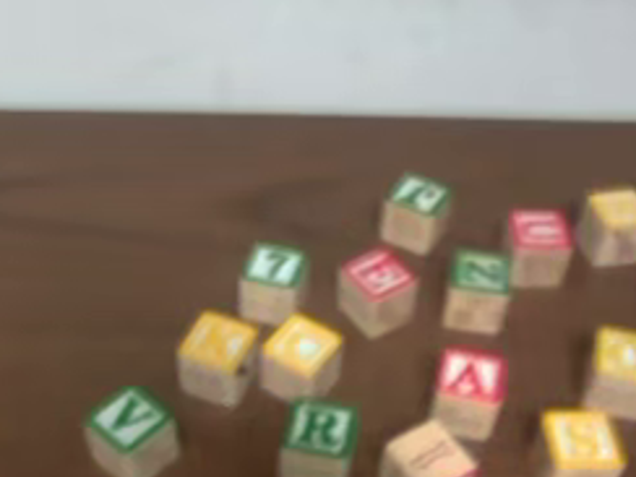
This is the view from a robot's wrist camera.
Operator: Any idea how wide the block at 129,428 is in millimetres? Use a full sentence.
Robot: To grasp the block at 129,428, the gripper must open about 41 mm.
